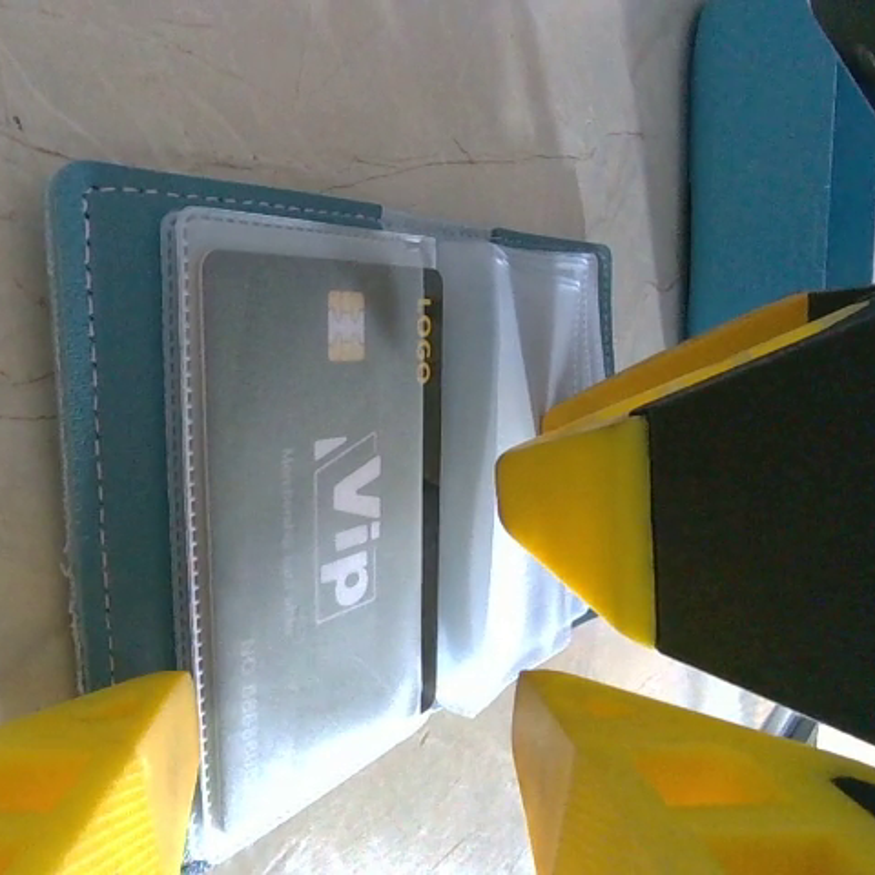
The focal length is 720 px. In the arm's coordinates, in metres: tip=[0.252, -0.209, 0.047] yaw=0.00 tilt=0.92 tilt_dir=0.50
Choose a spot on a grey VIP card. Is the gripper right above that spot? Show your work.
Grey VIP card: pixel (314, 545)
Spot straight below the gripper: (252, 672)
Gap right in the picture ≈ 0.012 m
Gap up in the picture ≈ 0.018 m
Picture right, in the arm's axes = (cos(yaw), sin(yaw)) = (cos(0.00), sin(0.00)) = (1.000, 0.000)
Picture up, in the arm's axes = (-sin(yaw), cos(yaw)) = (0.000, 1.000)
Move = gap right × picture right + gap up × picture up = 0.012 × (1.000, 0.000) + 0.018 × (0.000, 1.000) = (0.012, 0.018) m
New position = tip + move = (0.252, -0.209) + (0.012, 0.018) = (0.264, -0.191) m
Length of the move = √(0.012² + 0.018²) = 0.022 m
Lined up (within 0.02 m)? 0.022 ≥ 0.02, so no
